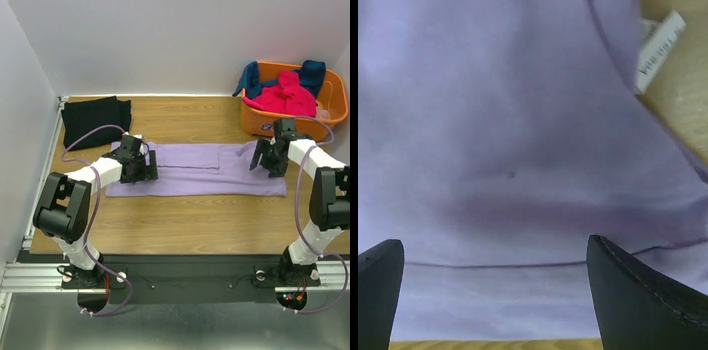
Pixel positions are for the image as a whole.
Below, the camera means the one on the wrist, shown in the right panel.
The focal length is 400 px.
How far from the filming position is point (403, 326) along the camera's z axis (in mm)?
224

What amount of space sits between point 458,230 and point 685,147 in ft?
0.338

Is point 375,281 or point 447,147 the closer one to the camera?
point 375,281

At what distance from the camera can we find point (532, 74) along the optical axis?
0.144 meters

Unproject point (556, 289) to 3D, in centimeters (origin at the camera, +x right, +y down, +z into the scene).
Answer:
(1.1, 5.6, 19.1)

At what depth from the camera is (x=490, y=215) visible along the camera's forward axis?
0.577 feet

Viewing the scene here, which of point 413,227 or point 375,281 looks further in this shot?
point 413,227

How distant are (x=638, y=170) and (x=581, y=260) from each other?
0.051 m

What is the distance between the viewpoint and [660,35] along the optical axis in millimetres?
137

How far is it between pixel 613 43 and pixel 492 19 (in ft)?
0.138

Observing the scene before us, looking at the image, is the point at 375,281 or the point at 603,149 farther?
the point at 603,149

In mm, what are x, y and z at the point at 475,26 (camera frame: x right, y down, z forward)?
(-20, -51, 138)

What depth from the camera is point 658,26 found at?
13.6cm

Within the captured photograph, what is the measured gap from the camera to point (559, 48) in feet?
0.457

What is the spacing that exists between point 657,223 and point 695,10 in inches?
3.20

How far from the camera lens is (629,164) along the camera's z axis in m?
0.157

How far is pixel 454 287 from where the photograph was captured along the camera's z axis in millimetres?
200
